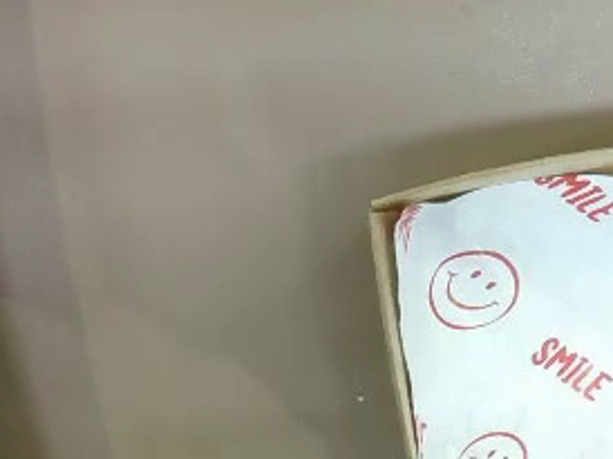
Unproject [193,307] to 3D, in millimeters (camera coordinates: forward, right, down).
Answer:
(170, -24, 16)

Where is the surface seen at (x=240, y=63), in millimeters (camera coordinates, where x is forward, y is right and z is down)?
(156, -13, -32)

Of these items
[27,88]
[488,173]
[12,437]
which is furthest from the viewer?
[12,437]

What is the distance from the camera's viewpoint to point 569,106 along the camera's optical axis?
153 mm

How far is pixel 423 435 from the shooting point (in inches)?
6.61

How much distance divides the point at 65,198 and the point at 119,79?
0.03 m

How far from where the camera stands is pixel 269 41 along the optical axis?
15.5cm

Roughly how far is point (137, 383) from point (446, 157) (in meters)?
0.08

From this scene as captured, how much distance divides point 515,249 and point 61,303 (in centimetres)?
9.7

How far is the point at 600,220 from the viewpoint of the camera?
154mm

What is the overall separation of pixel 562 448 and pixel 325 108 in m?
0.09

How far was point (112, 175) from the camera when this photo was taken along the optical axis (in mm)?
164

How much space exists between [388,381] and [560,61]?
76 millimetres

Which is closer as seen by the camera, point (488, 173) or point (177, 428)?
point (488, 173)

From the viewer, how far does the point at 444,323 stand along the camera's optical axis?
0.16m

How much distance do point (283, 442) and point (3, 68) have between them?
0.331 ft

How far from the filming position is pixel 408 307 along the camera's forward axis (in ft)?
0.52

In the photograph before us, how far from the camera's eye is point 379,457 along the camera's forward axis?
0.18 meters

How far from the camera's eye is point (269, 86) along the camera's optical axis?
0.514 feet

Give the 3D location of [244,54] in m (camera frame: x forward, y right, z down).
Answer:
(0.156, -0.012, -0.034)

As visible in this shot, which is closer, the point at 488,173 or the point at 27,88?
the point at 488,173

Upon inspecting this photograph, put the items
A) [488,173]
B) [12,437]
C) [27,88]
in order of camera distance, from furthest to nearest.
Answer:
[12,437], [27,88], [488,173]

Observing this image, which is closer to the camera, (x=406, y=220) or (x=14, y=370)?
(x=406, y=220)
